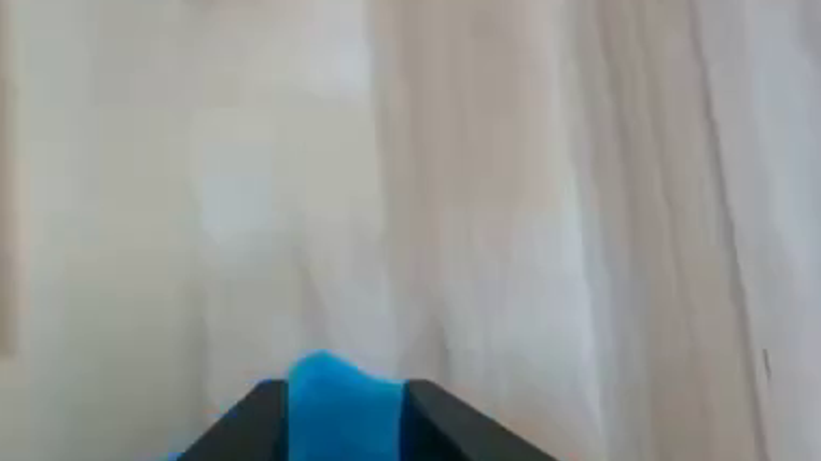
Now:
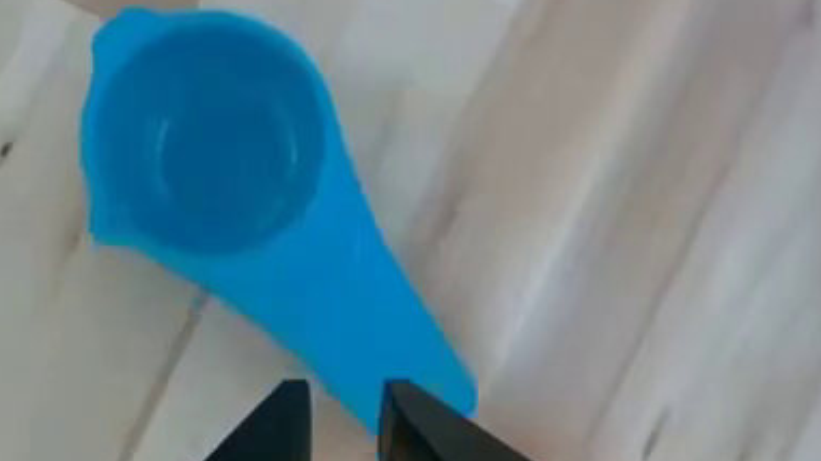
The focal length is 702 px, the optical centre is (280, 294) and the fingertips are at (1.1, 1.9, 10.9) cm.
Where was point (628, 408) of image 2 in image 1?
[792, 457]
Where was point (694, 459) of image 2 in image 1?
out of view
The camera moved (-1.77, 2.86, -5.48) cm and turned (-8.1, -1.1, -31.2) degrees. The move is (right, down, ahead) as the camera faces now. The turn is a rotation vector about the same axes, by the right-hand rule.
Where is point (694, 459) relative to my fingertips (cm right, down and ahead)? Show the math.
Match in image 1: out of view, so can't triangulate
Depth ≈ 20.8 cm
Right of the camera ≈ 12.4 cm
Down from the camera ≈ 5.0 cm
From the fingertips = (right, down, depth) − fingertips = (12.4, 5.0, 20.8) − (1.1, 1.9, 10.9) = (11.3, 3.1, 9.9) cm
Between the fingers? no
